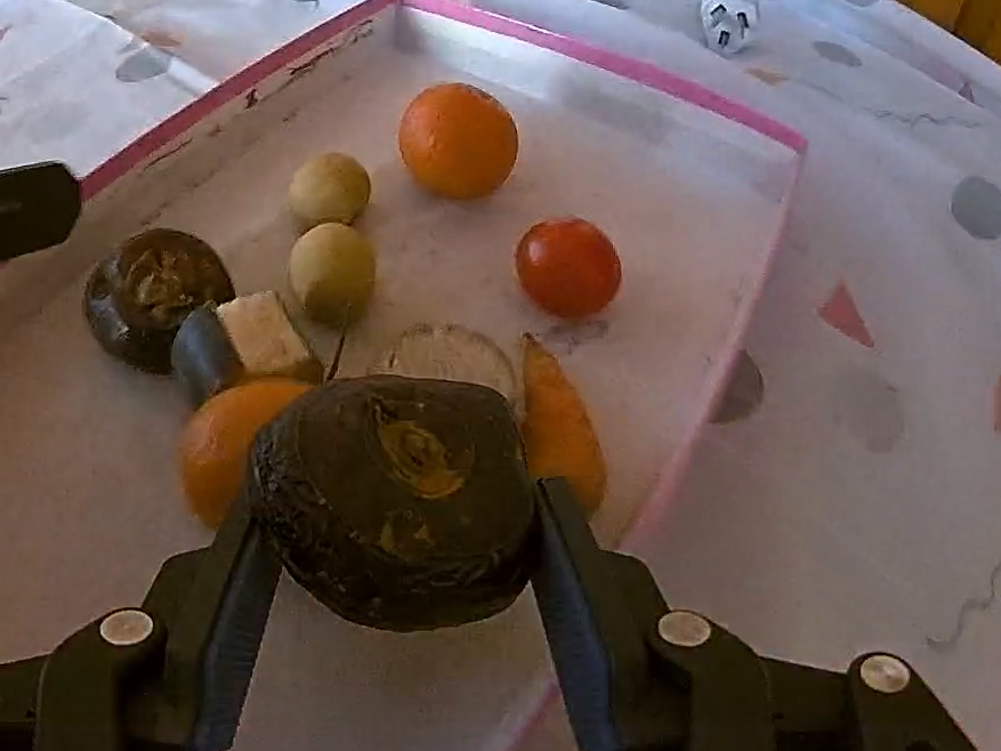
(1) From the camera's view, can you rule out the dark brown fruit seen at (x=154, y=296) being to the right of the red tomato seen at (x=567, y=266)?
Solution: yes
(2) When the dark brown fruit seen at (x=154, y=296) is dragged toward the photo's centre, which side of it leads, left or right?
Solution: right
